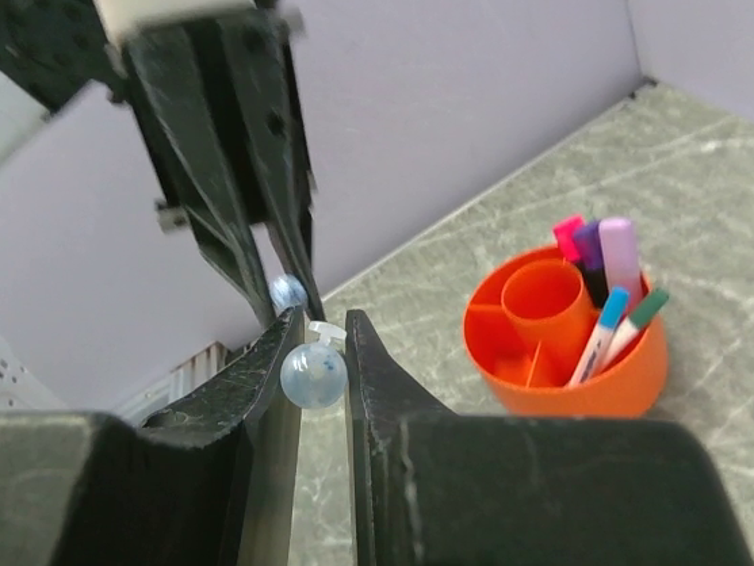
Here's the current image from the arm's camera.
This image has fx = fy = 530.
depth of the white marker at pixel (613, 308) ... 38.4 centimetres.
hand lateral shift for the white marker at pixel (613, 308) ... 20.0 centimetres right.
